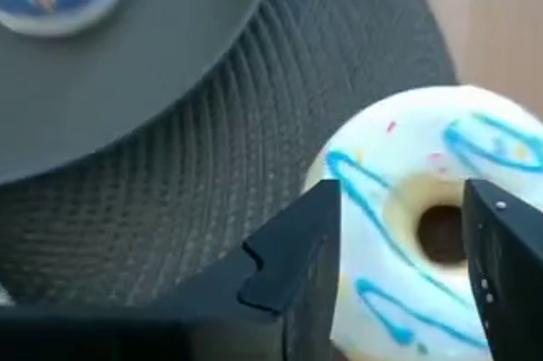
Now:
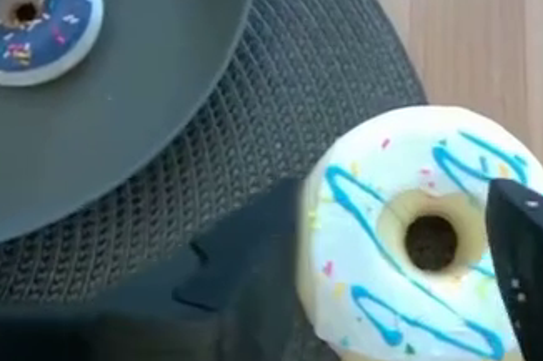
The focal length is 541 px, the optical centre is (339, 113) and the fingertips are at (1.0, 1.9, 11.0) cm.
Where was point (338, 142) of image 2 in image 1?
[360, 114]
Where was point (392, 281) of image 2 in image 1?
[400, 275]
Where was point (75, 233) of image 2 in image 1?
[84, 186]
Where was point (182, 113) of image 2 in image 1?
[198, 68]
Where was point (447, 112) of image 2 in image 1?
[463, 91]
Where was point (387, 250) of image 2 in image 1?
[395, 240]
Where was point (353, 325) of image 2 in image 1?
[360, 322]
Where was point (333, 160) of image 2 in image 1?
[339, 141]
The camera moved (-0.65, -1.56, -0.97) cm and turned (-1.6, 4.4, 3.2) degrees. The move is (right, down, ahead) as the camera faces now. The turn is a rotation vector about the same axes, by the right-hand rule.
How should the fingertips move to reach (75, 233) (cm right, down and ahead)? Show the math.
Same point in image 1: (84, 186)
Lens distortion: small
With the camera's turn undone = (84, 186) rotated by (1.6, -4.4, -3.2) degrees = (37, 189)
Disparity in y = 189 - 233 = -44 px
Pixels from centre = 189 - 113 = 76 px
Depth = (focal length * move down - pixels from centre * move ahead) / disparity = (541 * (-1.56) - 76 * (-0.97)) / (-44) = (-843.96 - (-73.72)) / (-44) = -770.24 / (-44) = 17.5 cm
Right of the camera = (x - centre x) * depth / focal length = (75 - 339) * 17.5 / 541 = -8.5 cm
Down from the camera = (y - centre y) * depth / focal length = (233 - 113) * 17.5 / 541 = 3.9 cm
From the fingertips = (right, down, depth) - fingertips = (-8.5, 3.9, 17.5) - (1.0, 1.9, 11.0) = (-9.5, 2.0, 6.5) cm
Would the fingertips close on that exact spot? no
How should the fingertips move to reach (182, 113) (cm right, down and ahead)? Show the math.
Same point in image 1: (198, 68)
Lens distortion: small
With the camera's turn undone = (198, 68) rotated by (1.6, -4.4, -3.2) degrees = (149, 61)
Disparity in y = 61 - 113 = -52 px
Pixels from centre = 61 - 113 = -52 px
Depth = (focal length * move down - pixels from centre * move ahead) / disparity = (541 * (-1.56) - (-52) * (-0.97)) / (-52) = (-843.96 - 50.44) / (-52) = -894.4 / (-52) = 17.2 cm
Right of the camera = (x - centre x) * depth / focal length = (182 - 339) * 17.2 / 541 = -5.0 cm
Down from the camera = (y - centre y) * depth / focal length = (113 - 113) * 17.2 / 541 = 0.0 cm
From the fingertips = (right, down, depth) - fingertips = (-5.0, 0.0, 17.2) - (1.0, 1.9, 11.0) = (-6.0, -1.9, 6.2) cm
Would the fingertips close on that exact spot? no
